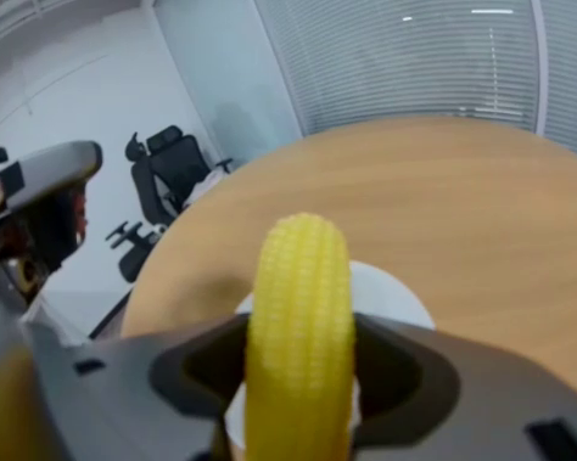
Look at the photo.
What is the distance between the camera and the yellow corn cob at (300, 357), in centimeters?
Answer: Estimated at 6.7 cm.
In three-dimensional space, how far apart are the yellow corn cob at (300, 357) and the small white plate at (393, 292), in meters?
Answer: Just about 0.095 m.
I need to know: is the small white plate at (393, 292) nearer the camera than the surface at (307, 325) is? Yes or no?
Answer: no
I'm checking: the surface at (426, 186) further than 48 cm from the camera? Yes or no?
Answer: no
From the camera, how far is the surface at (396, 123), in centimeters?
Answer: Approximately 50.4 cm.
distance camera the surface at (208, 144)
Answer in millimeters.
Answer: It's 1779 mm away.
